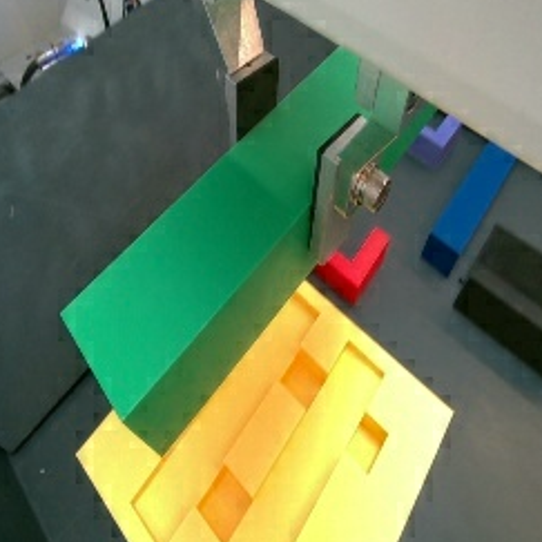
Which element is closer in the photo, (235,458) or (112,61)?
(235,458)

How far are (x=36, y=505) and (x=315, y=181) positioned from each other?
0.36 meters

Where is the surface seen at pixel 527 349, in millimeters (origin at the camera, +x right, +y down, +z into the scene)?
(265, 61, 361)

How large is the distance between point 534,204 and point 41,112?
0.59 m

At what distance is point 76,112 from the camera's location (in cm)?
35.9

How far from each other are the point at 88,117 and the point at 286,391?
11.65 inches

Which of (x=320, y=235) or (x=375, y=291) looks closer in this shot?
(x=320, y=235)

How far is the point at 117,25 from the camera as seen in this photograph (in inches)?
14.81

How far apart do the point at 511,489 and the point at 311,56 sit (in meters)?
0.48

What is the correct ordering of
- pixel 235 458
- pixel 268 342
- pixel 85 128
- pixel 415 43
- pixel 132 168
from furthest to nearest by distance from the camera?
pixel 132 168
pixel 85 128
pixel 268 342
pixel 235 458
pixel 415 43

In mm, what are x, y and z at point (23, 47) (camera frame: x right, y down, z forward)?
(-484, -327, 670)

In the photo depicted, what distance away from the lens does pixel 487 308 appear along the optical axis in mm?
372

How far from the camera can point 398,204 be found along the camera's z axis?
47.3 cm

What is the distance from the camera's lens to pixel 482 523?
1.015 ft

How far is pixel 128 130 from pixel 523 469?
47.7cm

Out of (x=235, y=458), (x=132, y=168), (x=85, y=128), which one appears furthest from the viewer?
(x=132, y=168)

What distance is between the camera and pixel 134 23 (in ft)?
1.27

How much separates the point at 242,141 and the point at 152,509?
0.799 feet

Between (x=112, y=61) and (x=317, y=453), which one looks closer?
(x=317, y=453)

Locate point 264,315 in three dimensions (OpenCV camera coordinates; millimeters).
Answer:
(-3, 14, 149)

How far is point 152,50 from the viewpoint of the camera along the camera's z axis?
39.9 cm

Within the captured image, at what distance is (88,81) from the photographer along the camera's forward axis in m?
0.36

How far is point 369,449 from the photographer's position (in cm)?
31.0
